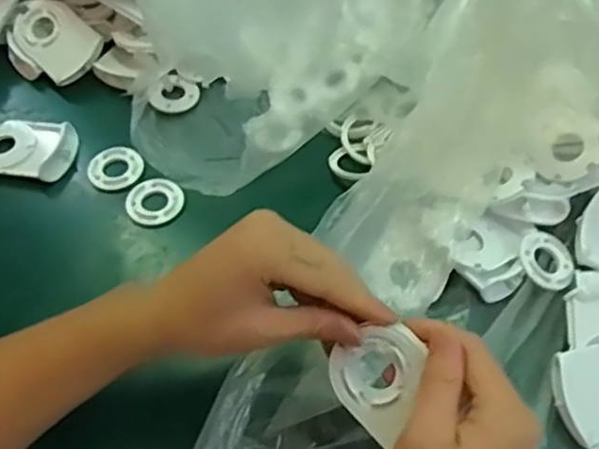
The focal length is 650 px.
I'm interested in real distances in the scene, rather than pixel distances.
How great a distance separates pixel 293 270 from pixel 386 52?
0.31 m

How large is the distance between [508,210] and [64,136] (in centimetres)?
36.5

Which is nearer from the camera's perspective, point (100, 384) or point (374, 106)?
point (100, 384)

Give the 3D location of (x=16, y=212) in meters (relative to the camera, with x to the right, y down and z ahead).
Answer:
(-0.224, -0.009, 0.522)

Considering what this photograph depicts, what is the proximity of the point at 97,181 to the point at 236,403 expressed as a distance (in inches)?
9.19

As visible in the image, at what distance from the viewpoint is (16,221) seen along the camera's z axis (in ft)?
1.70

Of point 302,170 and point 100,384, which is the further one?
point 302,170

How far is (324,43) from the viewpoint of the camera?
593 millimetres

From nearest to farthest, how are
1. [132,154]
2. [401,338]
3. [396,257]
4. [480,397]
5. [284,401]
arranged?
[480,397], [401,338], [284,401], [396,257], [132,154]

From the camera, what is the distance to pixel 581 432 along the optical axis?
15.68 inches

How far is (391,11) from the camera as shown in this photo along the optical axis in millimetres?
591

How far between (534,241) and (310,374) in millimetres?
189

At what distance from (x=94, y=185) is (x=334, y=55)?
0.783 feet

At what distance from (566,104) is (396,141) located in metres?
0.15

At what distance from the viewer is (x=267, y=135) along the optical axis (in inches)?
21.64

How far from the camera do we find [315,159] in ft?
1.83

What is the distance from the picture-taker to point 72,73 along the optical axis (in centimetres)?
59.3

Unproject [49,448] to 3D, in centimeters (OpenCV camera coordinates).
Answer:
(-15.5, 13.9, 40.9)

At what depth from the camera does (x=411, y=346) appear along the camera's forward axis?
1.145 ft

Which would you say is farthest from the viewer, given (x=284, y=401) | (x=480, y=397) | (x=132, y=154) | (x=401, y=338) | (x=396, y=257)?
(x=132, y=154)

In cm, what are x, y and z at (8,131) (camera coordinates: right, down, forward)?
(-24.7, -7.9, 55.9)

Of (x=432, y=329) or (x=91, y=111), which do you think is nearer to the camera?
(x=432, y=329)

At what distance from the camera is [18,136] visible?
555 mm
